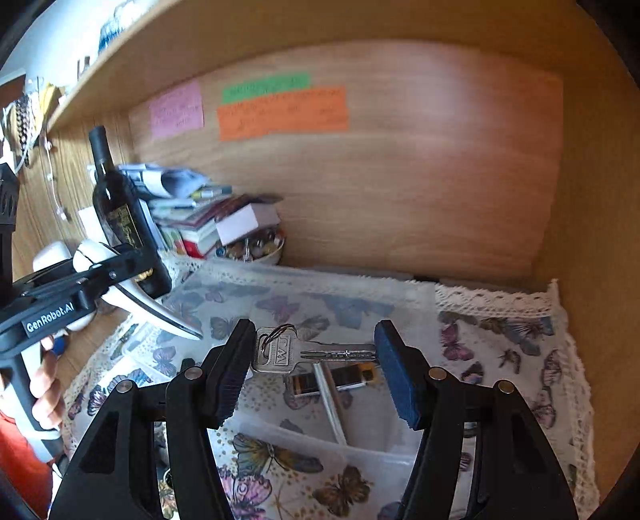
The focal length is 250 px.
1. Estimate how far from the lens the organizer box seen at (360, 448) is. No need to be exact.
16 centimetres
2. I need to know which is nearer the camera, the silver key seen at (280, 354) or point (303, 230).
the silver key seen at (280, 354)
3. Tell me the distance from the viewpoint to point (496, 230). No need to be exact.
28 centimetres
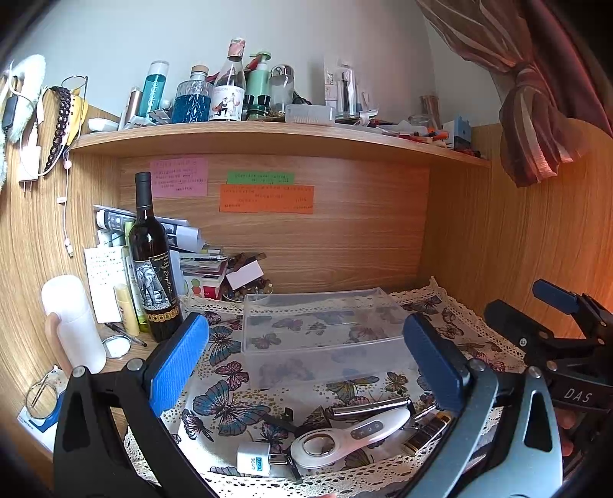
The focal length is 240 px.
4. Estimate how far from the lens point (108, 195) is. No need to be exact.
37 centimetres
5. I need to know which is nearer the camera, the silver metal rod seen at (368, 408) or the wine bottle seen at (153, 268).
the silver metal rod
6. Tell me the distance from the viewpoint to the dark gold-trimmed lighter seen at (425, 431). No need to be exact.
18 centimetres
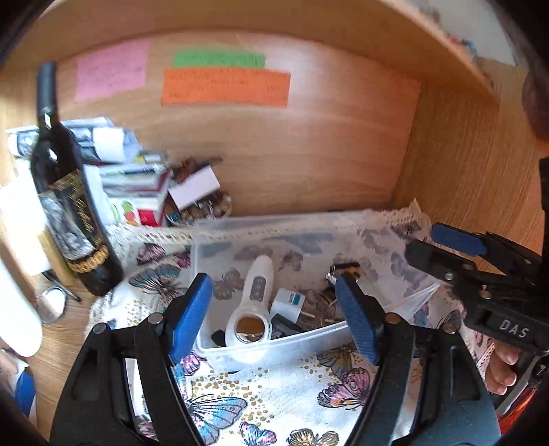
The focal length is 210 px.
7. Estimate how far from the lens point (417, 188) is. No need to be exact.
40 centimetres
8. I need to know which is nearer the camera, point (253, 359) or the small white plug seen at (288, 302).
point (253, 359)
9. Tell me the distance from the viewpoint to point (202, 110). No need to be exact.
29 centimetres
